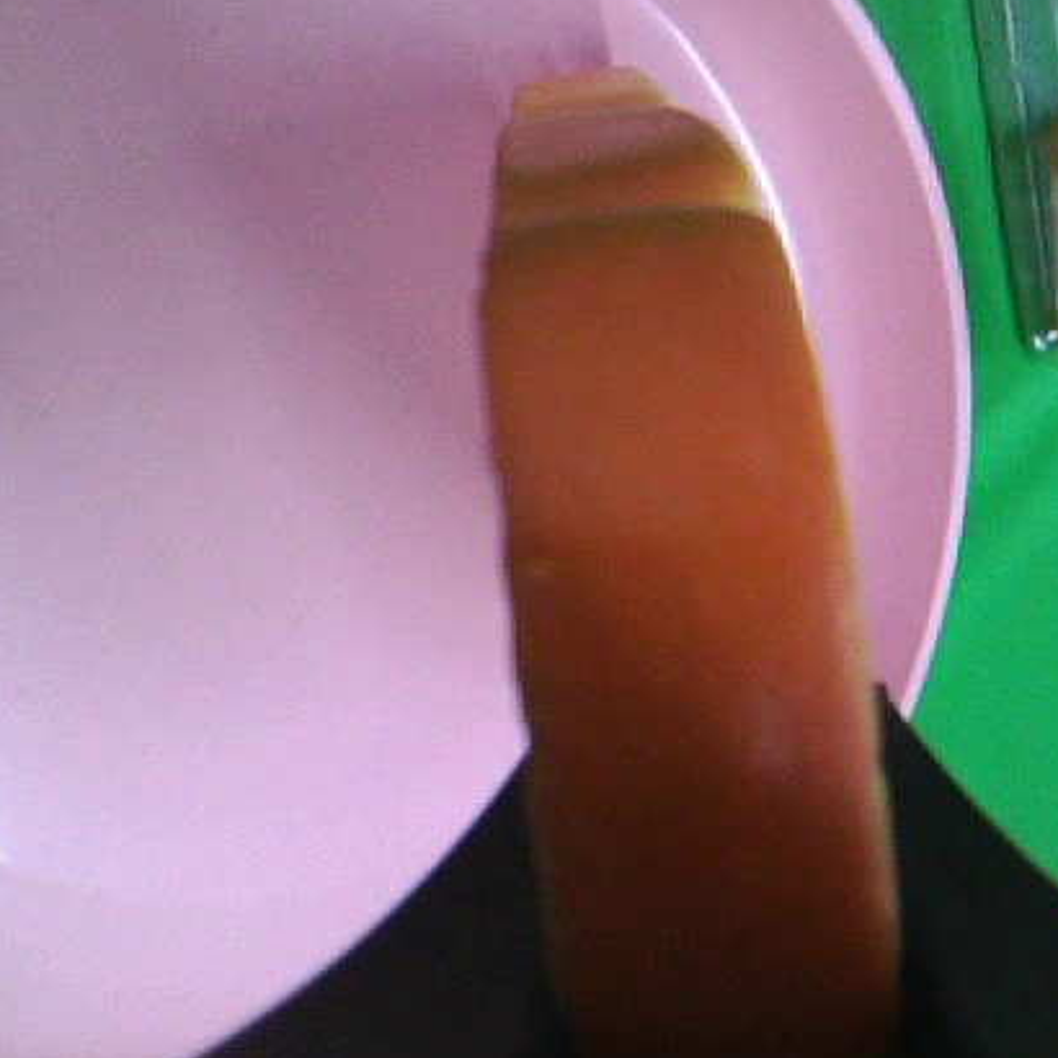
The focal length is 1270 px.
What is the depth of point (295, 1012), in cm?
6.9
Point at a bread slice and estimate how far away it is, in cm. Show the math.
Pixel: (710, 824)
Edges: (515, 616), (856, 576)
Size in the image = sqrt((856 - 515)^2 + (616 - 576)^2) = 343 px
Real size: about 1.9 cm
Depth = focal length * real size / size in the image = 1270 * 1.9 / 343 = 7.0 cm
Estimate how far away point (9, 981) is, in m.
0.171
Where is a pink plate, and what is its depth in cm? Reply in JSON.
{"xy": [207, 713], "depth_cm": 18.3}
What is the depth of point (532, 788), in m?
0.068
